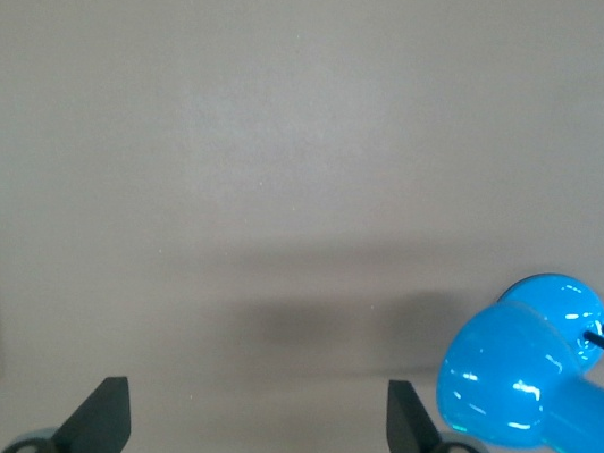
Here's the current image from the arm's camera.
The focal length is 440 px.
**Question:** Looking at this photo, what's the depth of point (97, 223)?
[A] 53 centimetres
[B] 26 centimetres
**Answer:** A

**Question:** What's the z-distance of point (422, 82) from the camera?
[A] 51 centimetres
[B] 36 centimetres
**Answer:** A

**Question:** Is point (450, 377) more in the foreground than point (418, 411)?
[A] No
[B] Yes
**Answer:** A

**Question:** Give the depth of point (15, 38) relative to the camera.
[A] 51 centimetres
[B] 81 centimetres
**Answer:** A

